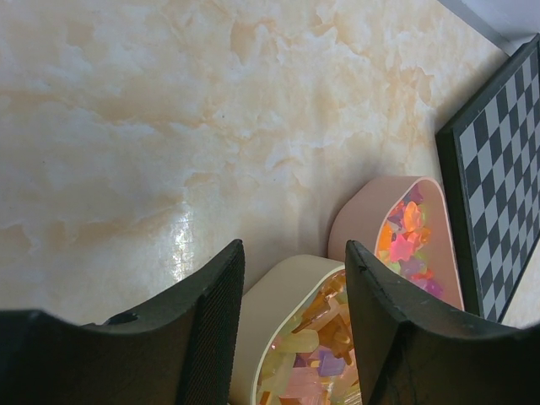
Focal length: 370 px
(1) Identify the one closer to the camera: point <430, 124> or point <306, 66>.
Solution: point <306, 66>
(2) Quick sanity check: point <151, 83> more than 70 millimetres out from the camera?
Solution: Yes.
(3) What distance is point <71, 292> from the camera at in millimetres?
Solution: 152
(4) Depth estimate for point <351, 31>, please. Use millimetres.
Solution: 248
